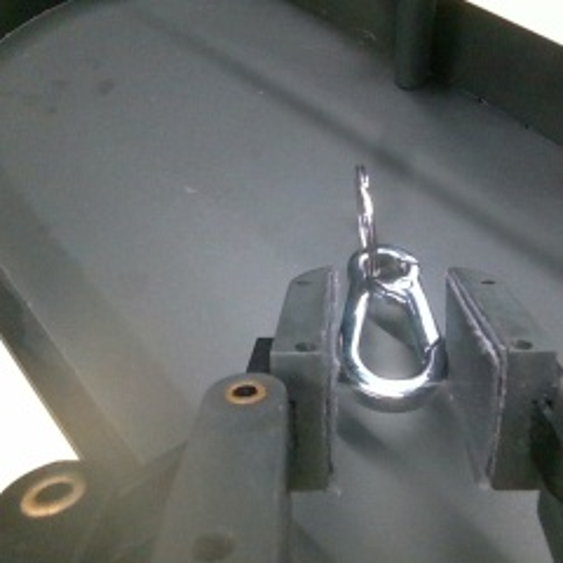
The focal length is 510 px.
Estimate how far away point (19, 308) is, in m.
0.141
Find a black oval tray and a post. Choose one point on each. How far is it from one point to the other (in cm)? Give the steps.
Black oval tray: pixel (141, 177), depth: about 16.5 cm
Post: pixel (414, 41), depth: about 16.6 cm
Offset in the image plane: about 9.9 cm
Depth offset = 16.6 - 16.5 = 0.1 cm
Straight-line distance = sqrt(offset in the image plane^2 + depth offset^2) = sqrt(9.9^2 + 0.1^2) = 9.9 cm
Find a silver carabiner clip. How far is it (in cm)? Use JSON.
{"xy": [388, 343], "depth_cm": 11.5}
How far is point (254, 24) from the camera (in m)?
0.204
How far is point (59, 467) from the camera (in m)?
0.061
